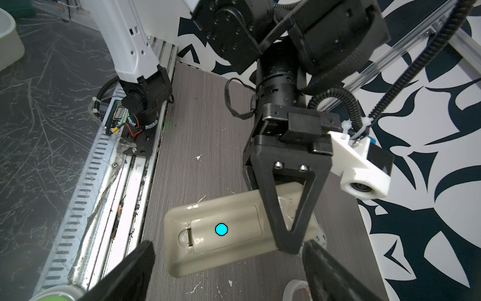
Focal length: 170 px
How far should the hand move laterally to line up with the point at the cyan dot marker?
left by 0.5 centimetres
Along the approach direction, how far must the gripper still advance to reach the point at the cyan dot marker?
about 3.4 centimetres
